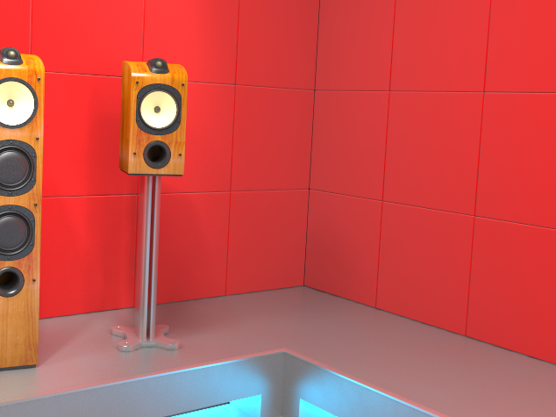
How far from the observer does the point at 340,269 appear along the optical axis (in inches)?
151

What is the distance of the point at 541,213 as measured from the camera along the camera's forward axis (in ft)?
9.82

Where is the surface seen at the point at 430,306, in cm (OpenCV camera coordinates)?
(65, 42, 342)

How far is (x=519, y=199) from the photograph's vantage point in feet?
10.0

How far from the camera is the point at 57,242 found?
313 centimetres

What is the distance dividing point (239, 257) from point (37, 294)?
4.48 ft

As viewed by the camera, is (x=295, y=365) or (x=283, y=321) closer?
(x=295, y=365)

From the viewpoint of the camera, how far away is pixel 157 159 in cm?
298

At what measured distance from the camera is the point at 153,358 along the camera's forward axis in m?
2.74

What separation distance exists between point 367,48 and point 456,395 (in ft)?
5.62

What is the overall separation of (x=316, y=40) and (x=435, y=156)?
94cm

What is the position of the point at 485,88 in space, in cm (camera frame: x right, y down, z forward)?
(83, -48, 316)

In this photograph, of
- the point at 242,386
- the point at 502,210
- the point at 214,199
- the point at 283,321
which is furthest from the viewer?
the point at 214,199

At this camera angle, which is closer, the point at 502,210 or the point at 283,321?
the point at 502,210

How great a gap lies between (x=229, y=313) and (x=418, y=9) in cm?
156

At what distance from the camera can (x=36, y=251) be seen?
2507 millimetres

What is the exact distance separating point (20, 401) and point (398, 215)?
6.19 feet

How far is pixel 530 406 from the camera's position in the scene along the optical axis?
2527 millimetres

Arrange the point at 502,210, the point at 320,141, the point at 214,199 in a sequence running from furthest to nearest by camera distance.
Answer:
the point at 320,141
the point at 214,199
the point at 502,210

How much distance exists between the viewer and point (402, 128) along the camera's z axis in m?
3.49

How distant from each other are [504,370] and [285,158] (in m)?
1.49

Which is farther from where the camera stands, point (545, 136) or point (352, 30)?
point (352, 30)

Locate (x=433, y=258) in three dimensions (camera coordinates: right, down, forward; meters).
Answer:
(0.66, 0.21, 3.39)
